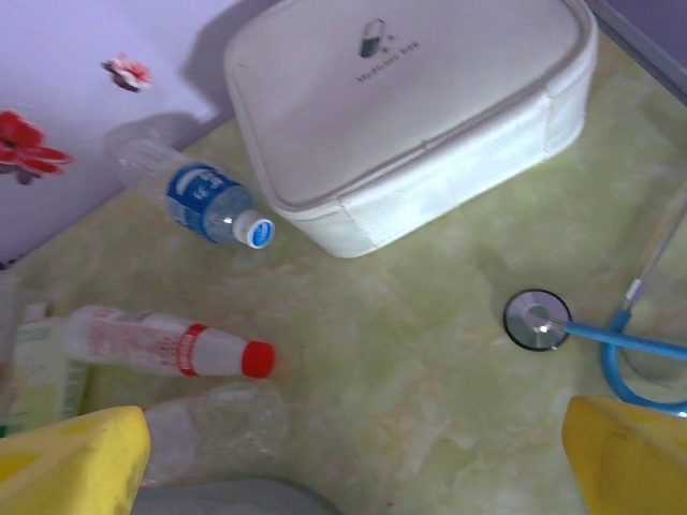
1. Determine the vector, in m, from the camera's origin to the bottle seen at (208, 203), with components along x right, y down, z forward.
(-0.125, -0.050, 0.380)
